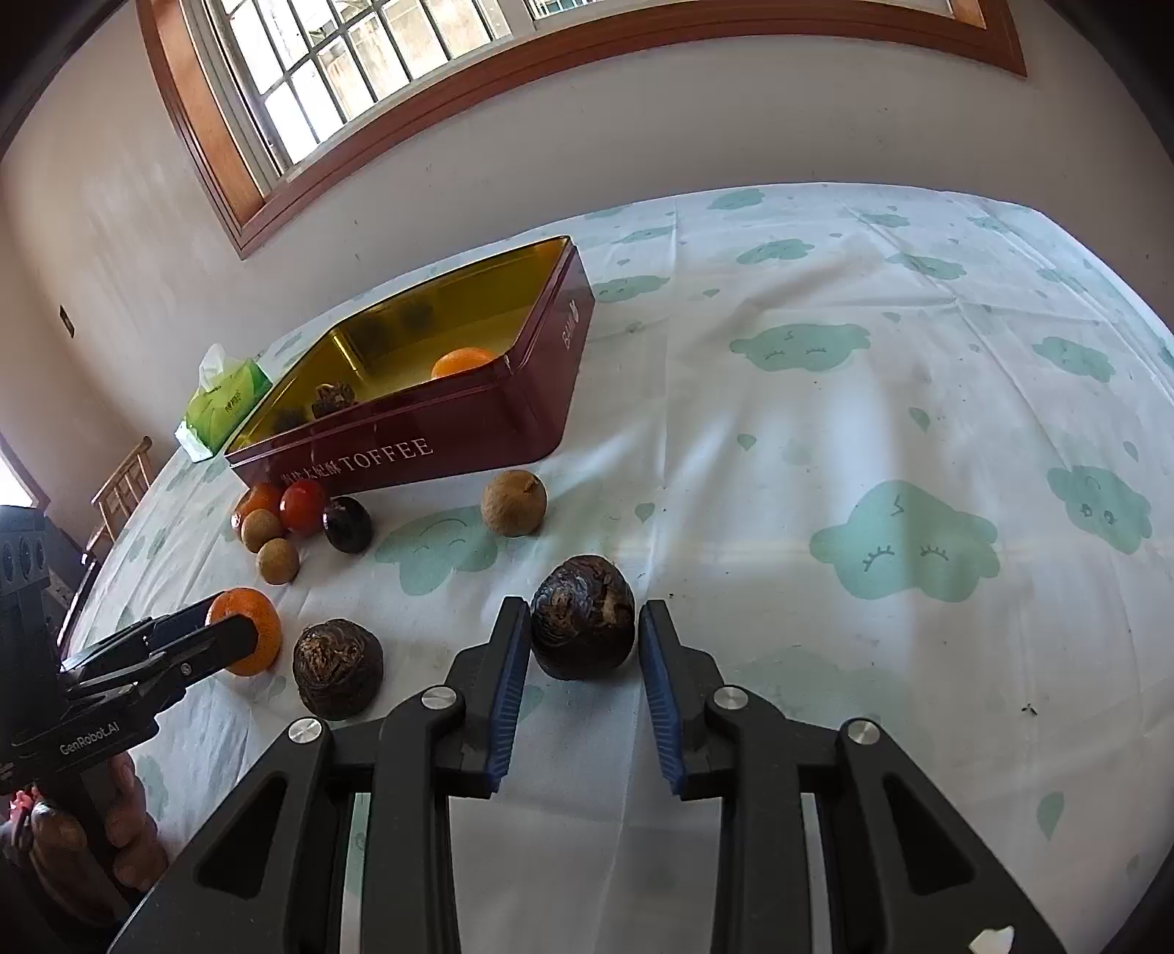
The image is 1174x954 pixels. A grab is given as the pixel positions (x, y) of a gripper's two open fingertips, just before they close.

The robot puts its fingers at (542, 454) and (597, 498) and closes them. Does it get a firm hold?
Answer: No

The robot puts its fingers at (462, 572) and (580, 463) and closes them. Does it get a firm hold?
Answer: Yes

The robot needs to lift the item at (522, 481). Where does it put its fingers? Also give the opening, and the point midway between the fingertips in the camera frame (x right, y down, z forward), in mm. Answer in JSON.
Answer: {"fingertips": [[449, 575], [586, 456]], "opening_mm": 72, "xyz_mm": [-25, 5, 174]}

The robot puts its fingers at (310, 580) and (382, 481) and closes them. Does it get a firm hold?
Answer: No

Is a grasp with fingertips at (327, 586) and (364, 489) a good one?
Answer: No

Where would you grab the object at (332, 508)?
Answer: [[323, 542], [388, 521]]

